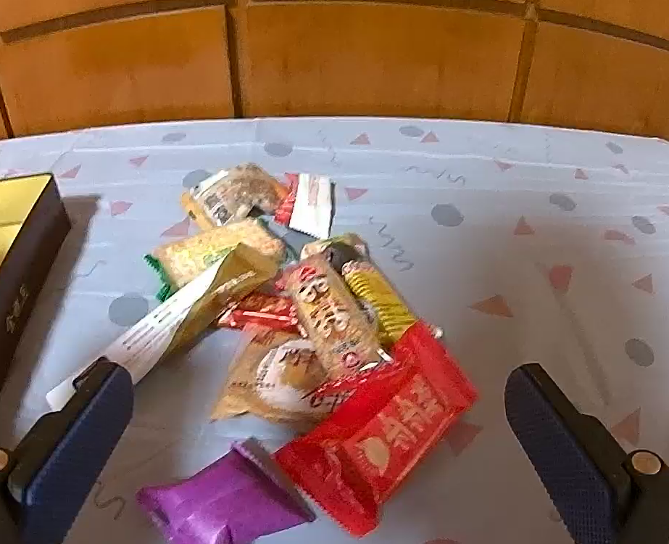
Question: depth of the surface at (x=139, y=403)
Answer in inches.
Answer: approx. 9.5 inches

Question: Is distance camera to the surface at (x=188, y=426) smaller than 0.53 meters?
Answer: yep

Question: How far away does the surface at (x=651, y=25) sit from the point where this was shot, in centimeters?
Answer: approx. 46.8 centimeters

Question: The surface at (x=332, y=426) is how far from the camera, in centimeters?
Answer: approx. 20.7 centimeters

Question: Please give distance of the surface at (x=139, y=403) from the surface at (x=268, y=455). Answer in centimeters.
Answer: approx. 8.5 centimeters

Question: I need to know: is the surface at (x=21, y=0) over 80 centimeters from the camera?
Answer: nope

